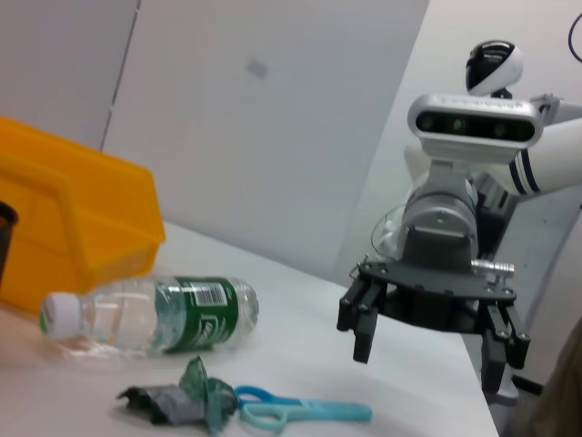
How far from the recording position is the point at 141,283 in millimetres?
430

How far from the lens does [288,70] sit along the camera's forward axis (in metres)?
0.793

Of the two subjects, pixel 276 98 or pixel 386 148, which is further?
pixel 386 148

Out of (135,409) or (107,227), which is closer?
(135,409)

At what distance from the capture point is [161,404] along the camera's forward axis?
358 millimetres

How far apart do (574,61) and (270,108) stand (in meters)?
2.262

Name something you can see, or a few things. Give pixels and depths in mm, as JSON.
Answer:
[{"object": "bottle", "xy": [155, 317], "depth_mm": 416}, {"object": "yellow bin", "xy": [74, 219], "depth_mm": 411}]

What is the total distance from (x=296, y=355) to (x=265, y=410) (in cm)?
12.8

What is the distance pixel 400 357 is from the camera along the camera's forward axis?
619 millimetres

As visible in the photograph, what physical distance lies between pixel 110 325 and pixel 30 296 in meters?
0.088

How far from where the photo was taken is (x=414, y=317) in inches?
15.40

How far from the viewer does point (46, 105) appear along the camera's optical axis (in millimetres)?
692

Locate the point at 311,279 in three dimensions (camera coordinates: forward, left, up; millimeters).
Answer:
(795, -38, -85)

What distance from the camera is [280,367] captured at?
49.9 cm

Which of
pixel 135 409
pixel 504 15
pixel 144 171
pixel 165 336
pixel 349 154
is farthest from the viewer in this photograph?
pixel 504 15

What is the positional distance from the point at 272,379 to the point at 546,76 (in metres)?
2.547

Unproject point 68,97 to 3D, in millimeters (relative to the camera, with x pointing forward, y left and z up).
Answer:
(729, 282, 161)

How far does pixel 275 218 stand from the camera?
83.4 centimetres
